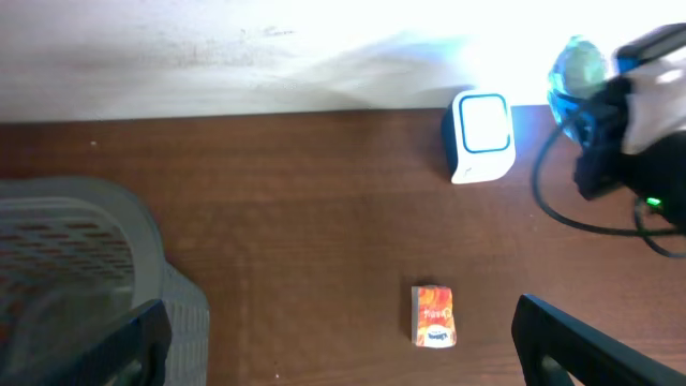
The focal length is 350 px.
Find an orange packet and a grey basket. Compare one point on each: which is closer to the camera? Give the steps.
Orange packet: pixel (434, 336), depth ≈ 45.5 cm
Grey basket: pixel (84, 267), depth ≈ 39.6 cm
Depths: 39.6 < 45.5
Answer: grey basket
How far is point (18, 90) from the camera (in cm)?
49.2
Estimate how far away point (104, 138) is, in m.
0.556
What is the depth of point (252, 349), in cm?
46.1
